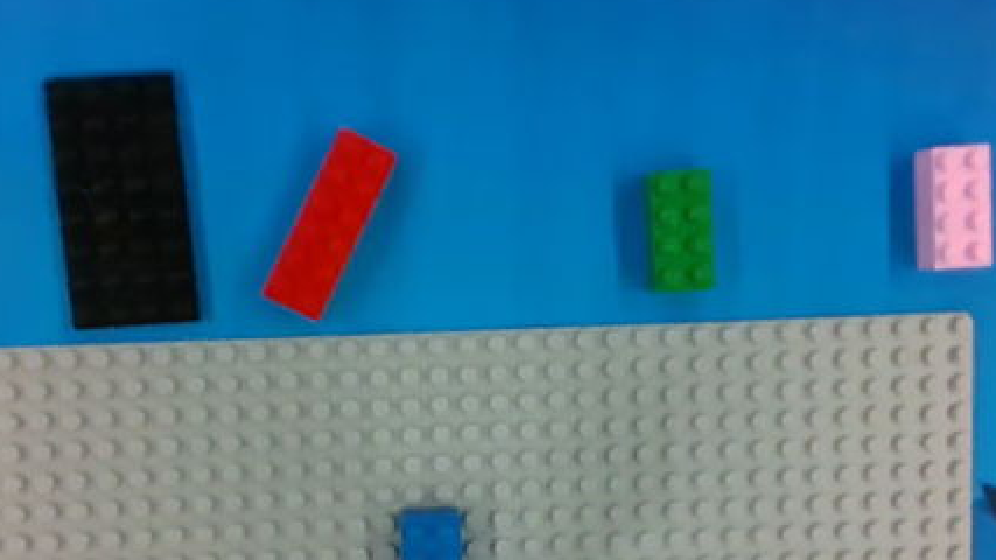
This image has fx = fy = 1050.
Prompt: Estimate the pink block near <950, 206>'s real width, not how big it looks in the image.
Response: 2.0 cm.

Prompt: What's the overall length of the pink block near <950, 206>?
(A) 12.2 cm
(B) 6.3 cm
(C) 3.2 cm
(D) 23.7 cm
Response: C

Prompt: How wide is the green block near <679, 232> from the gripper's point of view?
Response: 1.7 cm.

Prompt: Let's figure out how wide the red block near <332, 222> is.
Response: 1.6 cm.

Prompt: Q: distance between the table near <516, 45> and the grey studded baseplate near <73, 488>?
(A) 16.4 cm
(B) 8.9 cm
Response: A

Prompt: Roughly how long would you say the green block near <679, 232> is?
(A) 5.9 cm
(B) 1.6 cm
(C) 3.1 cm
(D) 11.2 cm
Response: C

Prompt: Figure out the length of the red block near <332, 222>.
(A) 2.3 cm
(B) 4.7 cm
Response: B

